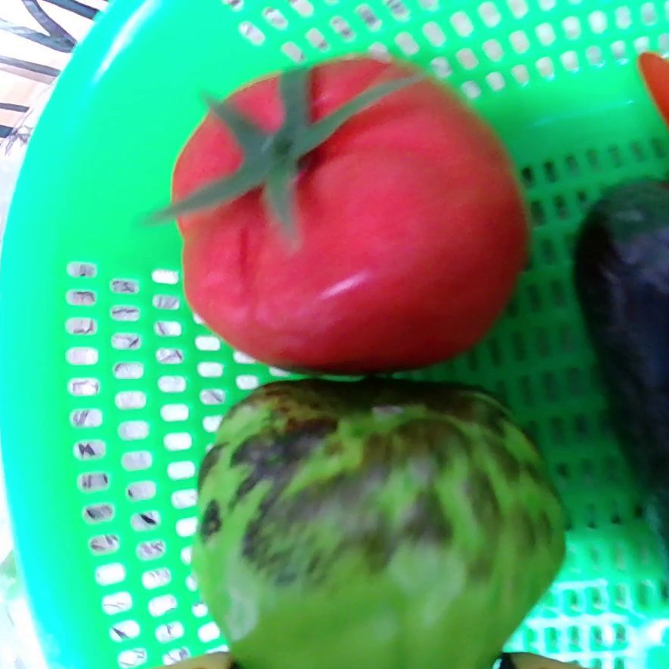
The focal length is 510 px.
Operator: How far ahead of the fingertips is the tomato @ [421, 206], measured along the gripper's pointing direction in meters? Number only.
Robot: 0.032
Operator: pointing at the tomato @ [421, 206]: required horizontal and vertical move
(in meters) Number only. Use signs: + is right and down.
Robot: 0.006, -0.074
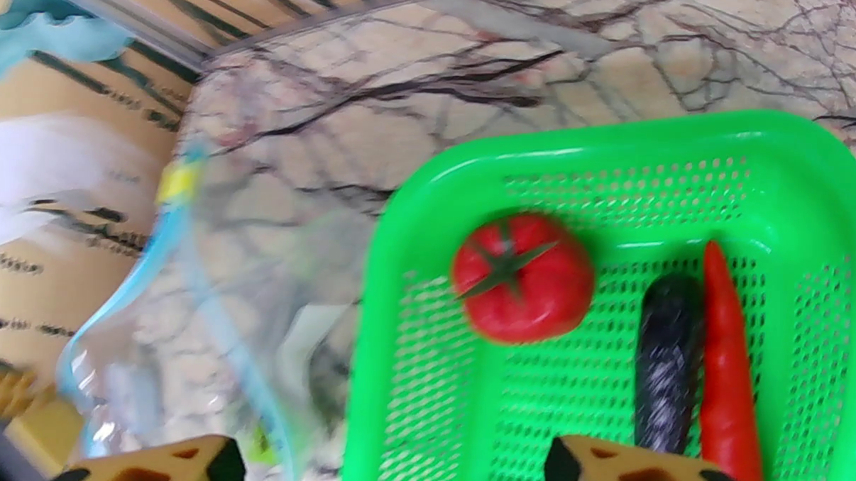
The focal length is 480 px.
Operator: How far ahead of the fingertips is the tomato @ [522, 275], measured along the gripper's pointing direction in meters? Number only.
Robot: 0.134
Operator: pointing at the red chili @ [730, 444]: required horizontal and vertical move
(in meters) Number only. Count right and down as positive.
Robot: 0.170, 0.109
